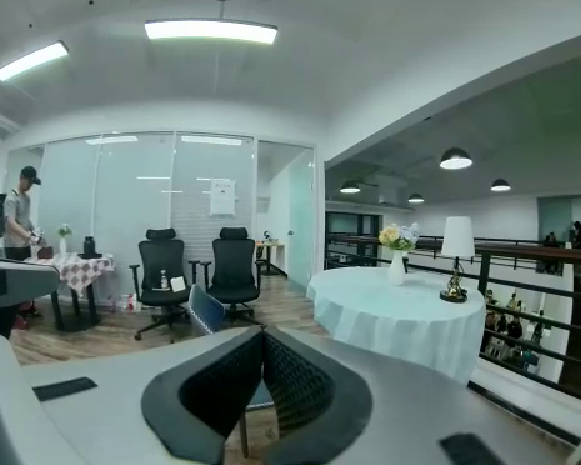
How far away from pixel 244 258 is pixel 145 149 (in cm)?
194.4

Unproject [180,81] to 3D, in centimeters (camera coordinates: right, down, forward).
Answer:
(-153.1, -221.6, 201.5)

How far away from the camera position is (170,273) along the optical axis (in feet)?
5.852

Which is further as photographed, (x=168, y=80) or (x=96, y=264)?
(x=168, y=80)

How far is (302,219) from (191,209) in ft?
5.852

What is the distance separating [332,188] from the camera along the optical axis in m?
5.333

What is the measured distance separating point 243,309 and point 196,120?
260.0cm

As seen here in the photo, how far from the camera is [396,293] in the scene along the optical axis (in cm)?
89.4

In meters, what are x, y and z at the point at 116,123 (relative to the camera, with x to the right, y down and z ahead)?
(-2.326, -1.526, 1.718)

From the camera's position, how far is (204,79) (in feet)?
7.030

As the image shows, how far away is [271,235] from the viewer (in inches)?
195.74

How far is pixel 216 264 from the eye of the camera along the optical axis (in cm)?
205.7

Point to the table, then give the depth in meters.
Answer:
[395, 320], 0.623 meters

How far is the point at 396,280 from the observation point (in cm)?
101.4

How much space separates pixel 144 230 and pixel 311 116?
3019mm

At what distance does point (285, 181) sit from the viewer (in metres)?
3.906

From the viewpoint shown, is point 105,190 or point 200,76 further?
point 200,76

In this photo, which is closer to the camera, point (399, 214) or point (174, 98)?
point (174, 98)
